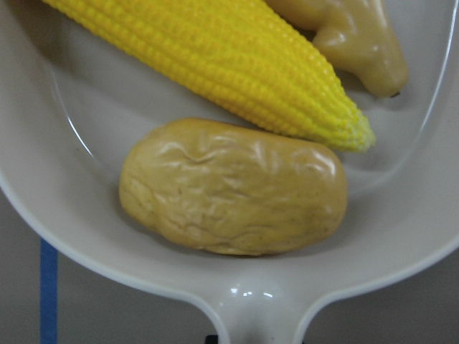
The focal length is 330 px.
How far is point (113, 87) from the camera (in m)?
0.17
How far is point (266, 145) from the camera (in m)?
0.13
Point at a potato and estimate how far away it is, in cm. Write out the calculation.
Pixel: (220, 188)
Edges: (123, 167), (343, 215)
Span in the image = sqrt((343 - 123)**2 + (215 - 167)**2) = 225 px
Real span ~ 9.2 cm
Depth = focal length * real span / span in the image = 330 * 9.2 / 225 = 13.5 cm
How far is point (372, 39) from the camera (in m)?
0.16
